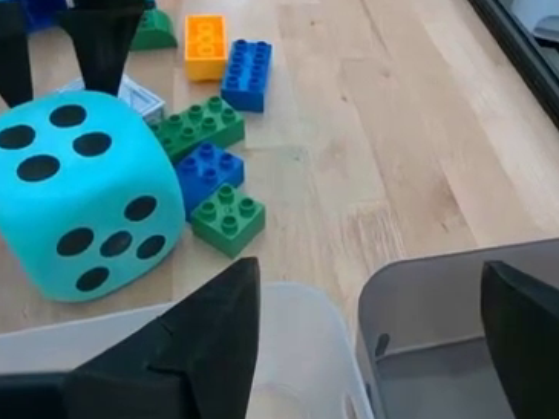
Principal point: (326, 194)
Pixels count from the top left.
If the camera's axes are x right, y down, z forward, what are the coordinates of the cyan die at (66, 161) relative to the camera, in millimetres? Answer: (-116, -15, 218)
